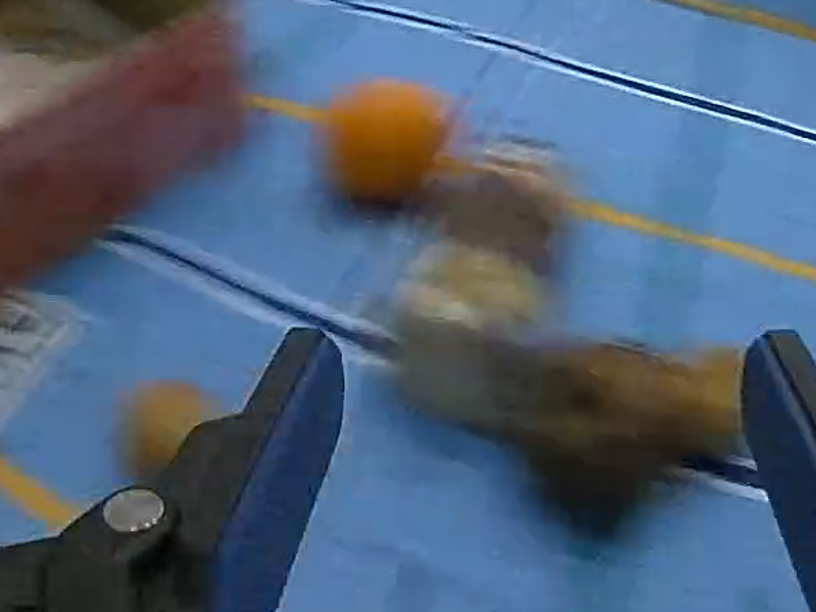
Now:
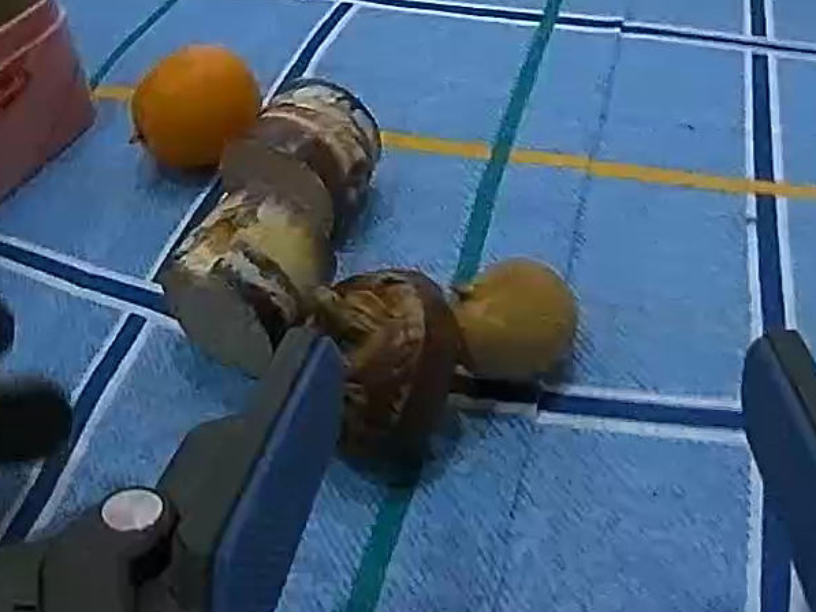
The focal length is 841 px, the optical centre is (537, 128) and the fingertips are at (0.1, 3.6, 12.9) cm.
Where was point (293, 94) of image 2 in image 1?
[489, 146]
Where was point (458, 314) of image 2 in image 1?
[668, 387]
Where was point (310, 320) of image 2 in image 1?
[545, 380]
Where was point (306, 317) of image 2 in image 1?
[536, 377]
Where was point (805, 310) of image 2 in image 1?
out of view
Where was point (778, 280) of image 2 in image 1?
out of view
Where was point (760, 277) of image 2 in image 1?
out of view
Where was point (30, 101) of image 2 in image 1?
[192, 100]
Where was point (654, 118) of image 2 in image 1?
out of view
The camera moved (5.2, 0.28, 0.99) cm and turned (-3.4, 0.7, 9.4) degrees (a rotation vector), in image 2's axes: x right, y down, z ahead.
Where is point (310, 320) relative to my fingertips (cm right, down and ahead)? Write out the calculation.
Same point in image 1: (545, 380)
Lens distortion: small
Corrected for the turn = (545, 380) rotated by (3.4, -0.7, -9.4) degrees = (571, 323)
Parallax in x = 571 - 310 = 261 px
Pixels from centre = 571 - 537 = 34 px
Depth = (focal length · move right - pixels from centre · move ahead) / parallax = (841 · 5.2 - 34 · 0.99) / 261 = (4373.2 - 33.66) / 261 = 4339.54 / 261 = 16.6 cm
Right of the camera ≈ -4.7 cm
Down from the camera ≈ 4.0 cm
Offset = (right, down, depth) - fingertips = (-4.7, 4.0, 16.6) - (0.1, 3.6, 12.9) = (-4.8, 0.4, 3.7) cm
Between the fingers? no
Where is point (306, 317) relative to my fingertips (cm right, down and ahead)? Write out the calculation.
Same point in image 1: (536, 377)
Lens distortion: small
Corrected for the turn = (536, 377) rotated by (3.4, -0.7, -9.4) degrees = (562, 321)
Parallax in x = 562 - 306 = 256 px
Pixels from centre = 562 - 537 = 25 px
Depth = (focal length · move right - pixels from centre · move ahead) / parallax = (841 · 5.2 - 25 · 0.99) / 256 = (4373.2 - 24.75) / 256 = 4348.45 / 256 = 17.0 cm
Right of the camera ≈ -4.9 cm
Down from the camera ≈ 4.0 cm
Offset = (right, down, depth) - fingertips = (-4.9, 4.0, 17.0) - (0.1, 3.6, 12.9) = (-5.0, 0.4, 4.1) cm
Between the fingers? no
